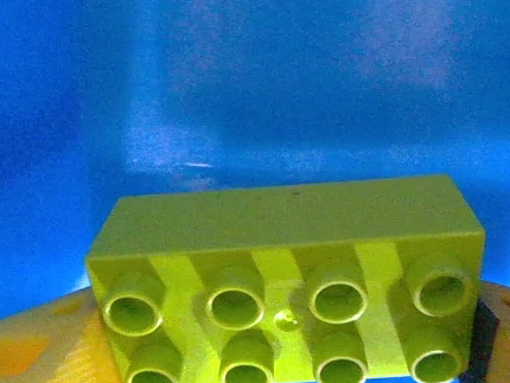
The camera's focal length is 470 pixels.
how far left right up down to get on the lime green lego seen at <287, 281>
Move the gripper 0.1 cm left and 1.9 cm up.
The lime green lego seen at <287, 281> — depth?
It's roughly 7.4 cm from the lens.
